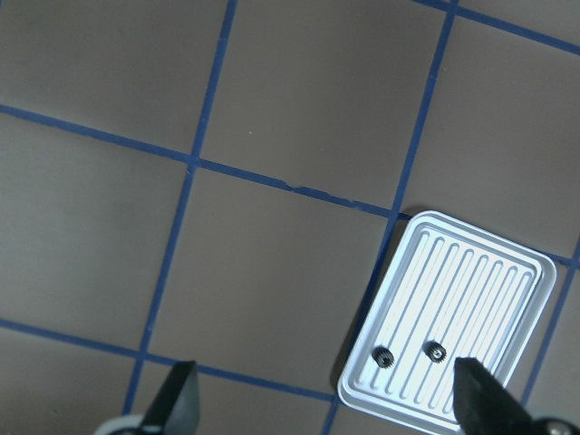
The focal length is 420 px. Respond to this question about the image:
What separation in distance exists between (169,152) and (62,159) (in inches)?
4.55

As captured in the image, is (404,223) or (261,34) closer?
(261,34)

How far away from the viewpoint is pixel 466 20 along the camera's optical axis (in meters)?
0.47

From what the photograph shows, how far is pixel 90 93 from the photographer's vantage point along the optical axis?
45.4cm

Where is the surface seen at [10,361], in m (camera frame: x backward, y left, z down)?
(-0.488, 0.328, 0.168)

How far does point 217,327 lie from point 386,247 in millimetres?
221

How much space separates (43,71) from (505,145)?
51.9 cm

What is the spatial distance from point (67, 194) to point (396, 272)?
385 mm

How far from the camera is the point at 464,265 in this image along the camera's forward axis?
504 mm

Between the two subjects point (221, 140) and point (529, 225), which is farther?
point (529, 225)

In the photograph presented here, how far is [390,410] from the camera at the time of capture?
52.1cm

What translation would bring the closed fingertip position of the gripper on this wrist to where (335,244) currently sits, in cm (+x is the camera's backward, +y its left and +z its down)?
(-33.2, -3.9, -2.6)

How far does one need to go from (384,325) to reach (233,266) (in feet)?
0.64

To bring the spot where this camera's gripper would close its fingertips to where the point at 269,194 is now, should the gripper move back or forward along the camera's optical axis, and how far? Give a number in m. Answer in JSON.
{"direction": "forward", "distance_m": 0.319}

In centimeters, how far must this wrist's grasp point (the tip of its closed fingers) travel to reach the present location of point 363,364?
37.9

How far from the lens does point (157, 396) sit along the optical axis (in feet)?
0.40

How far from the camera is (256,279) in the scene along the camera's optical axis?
49.2cm

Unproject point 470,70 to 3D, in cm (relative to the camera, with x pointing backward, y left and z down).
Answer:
(-47.5, -20.2, -16.6)

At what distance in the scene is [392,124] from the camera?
478 mm

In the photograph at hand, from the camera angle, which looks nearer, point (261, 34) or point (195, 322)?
point (261, 34)

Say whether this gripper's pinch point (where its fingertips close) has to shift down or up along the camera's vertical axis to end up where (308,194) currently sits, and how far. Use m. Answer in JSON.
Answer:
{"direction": "up", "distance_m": 0.084}

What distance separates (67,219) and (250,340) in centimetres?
24.9

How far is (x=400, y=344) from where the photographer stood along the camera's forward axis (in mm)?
511

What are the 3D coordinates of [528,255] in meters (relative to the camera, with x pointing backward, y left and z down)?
(-0.506, -0.285, 0.045)

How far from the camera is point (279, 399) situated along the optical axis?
0.51 m
